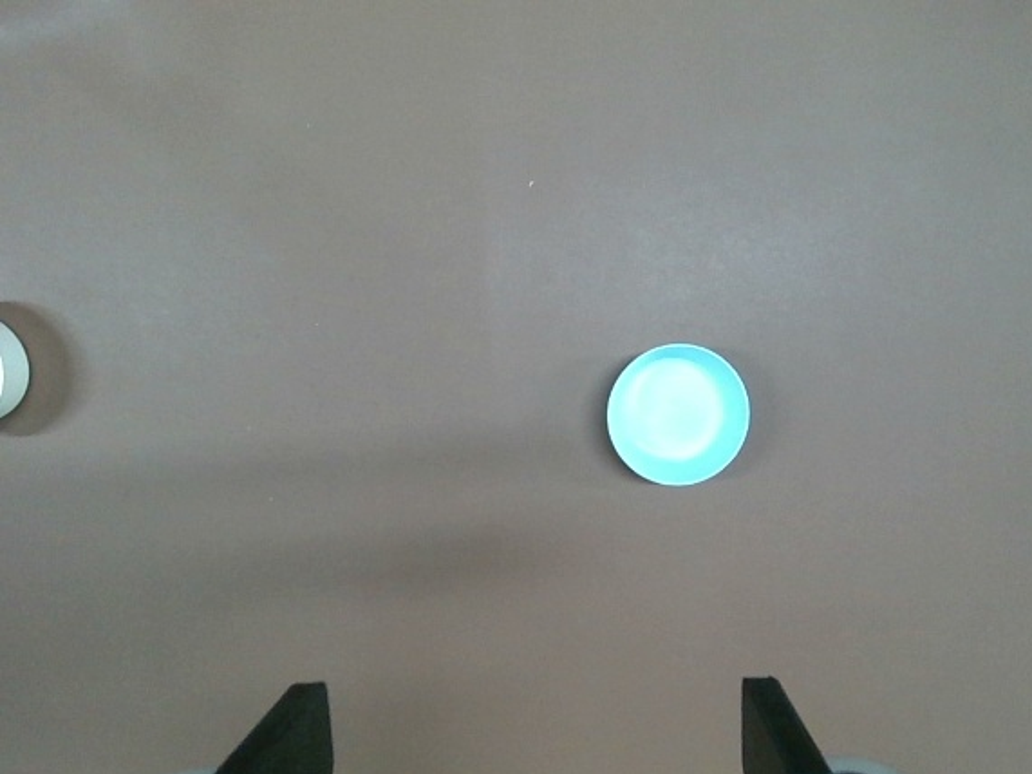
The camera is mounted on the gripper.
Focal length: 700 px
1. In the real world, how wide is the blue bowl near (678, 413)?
126 mm.
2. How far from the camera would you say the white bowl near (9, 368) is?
603 mm.
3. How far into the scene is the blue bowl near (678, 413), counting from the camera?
628 mm.
